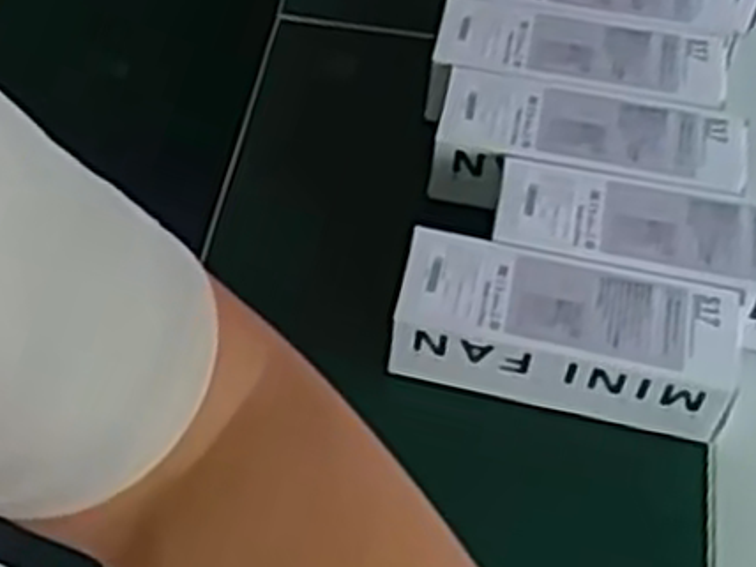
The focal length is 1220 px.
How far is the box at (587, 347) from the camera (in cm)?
65.7
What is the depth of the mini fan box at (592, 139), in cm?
72.6
